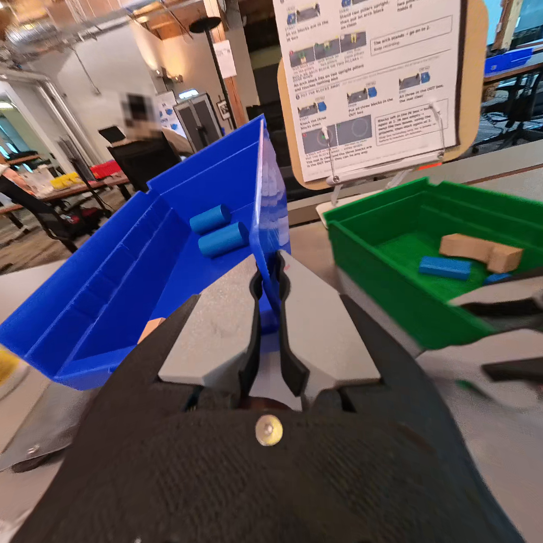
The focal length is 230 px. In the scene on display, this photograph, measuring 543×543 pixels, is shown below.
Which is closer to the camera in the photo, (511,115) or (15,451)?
(15,451)

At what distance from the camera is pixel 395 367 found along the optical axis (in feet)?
0.219

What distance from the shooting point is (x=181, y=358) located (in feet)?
0.227

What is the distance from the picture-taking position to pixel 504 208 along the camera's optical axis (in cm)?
30.0

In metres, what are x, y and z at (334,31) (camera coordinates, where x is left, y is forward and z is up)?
(-0.102, 0.369, 0.389)

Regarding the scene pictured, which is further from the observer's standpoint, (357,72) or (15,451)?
(357,72)

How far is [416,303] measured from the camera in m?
0.246

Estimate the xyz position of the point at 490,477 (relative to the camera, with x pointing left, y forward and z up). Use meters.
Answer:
(-0.175, 0.182, -0.165)

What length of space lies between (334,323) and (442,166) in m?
0.839

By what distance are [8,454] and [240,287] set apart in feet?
1.339

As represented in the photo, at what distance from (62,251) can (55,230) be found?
1.027m

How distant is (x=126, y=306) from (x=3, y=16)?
7.068 metres

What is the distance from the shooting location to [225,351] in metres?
0.071

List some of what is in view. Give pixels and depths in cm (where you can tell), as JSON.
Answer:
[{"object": "green bin", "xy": [382, 282], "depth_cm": 29.1}, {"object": "grey table", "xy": [317, 249], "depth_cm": 48.5}, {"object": "document stand", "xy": [334, 202]}, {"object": "blue bin", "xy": [117, 282], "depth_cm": 25.0}]

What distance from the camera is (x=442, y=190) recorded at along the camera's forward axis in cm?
37.4

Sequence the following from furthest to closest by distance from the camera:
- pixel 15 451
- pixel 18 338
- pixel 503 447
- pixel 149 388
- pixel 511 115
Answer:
pixel 511 115, pixel 15 451, pixel 503 447, pixel 18 338, pixel 149 388

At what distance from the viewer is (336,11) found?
0.361 m

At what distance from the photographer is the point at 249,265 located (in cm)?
11.4
